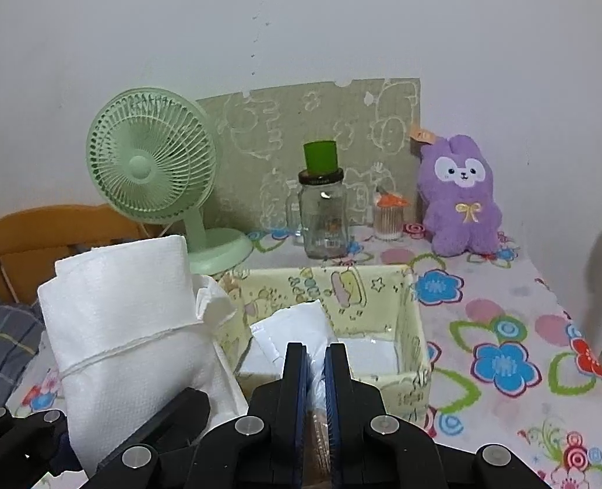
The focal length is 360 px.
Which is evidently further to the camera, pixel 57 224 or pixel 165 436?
pixel 57 224

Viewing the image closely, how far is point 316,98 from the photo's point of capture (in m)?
0.616

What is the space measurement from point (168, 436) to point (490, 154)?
0.693 meters

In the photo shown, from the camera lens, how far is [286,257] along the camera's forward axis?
2.023 ft

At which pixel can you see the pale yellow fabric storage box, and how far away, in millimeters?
[412,331], 266 millimeters

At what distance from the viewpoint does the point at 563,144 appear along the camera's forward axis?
0.565m

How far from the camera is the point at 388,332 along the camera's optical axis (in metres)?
0.370

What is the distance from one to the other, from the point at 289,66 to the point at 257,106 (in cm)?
9.7

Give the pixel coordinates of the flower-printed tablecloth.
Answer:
[509, 331]

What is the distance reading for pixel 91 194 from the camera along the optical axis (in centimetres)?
75.0

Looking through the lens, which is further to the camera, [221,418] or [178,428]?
[221,418]

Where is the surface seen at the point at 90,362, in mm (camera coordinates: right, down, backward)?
(-69, 37, -97)

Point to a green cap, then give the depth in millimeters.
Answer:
[321, 157], 532 millimeters

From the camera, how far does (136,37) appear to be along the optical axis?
0.588m

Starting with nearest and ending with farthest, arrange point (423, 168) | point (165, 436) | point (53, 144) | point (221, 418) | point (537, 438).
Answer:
point (165, 436) < point (221, 418) < point (537, 438) < point (423, 168) < point (53, 144)

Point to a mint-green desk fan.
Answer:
(154, 168)

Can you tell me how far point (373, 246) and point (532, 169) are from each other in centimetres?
37.4

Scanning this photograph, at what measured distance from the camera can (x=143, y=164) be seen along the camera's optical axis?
459 mm

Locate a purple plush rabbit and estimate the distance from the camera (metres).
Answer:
[463,197], 0.528 metres

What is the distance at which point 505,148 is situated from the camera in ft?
1.957

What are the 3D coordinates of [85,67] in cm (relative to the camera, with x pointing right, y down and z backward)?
(-47.7, -39.7, -61.9)

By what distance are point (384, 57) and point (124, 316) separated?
0.614 m
